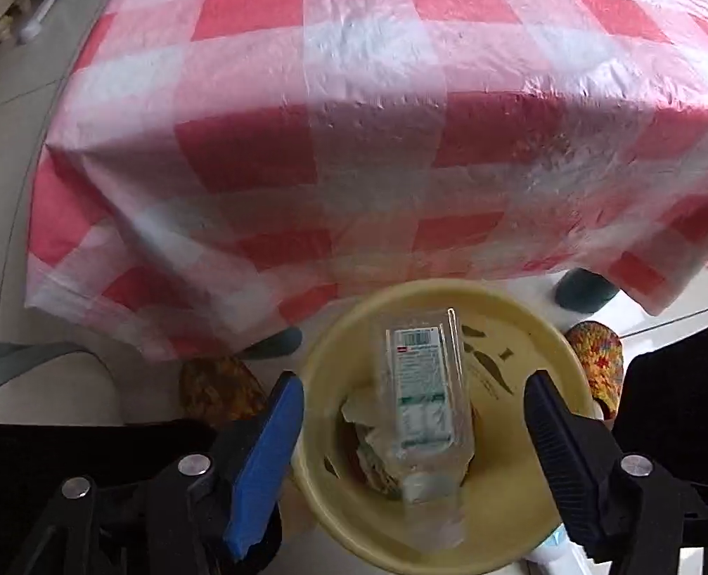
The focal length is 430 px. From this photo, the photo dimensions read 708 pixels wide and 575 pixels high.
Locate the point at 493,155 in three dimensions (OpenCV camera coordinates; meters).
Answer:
(0.076, -0.073, 0.222)

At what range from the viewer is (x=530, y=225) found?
30.3 cm

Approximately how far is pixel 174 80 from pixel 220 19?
4.9 cm

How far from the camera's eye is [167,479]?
0.073m

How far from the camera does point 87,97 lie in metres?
0.162

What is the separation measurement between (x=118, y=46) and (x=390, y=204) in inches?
7.34

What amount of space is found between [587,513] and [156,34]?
0.251 metres

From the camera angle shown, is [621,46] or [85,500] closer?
[85,500]

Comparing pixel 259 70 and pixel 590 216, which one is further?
pixel 590 216

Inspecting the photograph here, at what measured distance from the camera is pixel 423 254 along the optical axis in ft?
1.057

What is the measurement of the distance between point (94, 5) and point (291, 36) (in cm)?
131.5

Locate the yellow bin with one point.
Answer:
(337,516)

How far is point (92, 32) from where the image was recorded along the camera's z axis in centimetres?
18.6

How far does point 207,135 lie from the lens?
18.3 cm

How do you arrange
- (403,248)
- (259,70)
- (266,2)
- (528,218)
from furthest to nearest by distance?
(403,248) > (528,218) > (266,2) > (259,70)

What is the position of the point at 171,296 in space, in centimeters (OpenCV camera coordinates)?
(-14.3, 0.8, 31.8)

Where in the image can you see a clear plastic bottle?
(425, 417)

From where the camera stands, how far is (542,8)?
0.188 metres

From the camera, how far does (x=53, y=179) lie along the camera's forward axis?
0.178 m
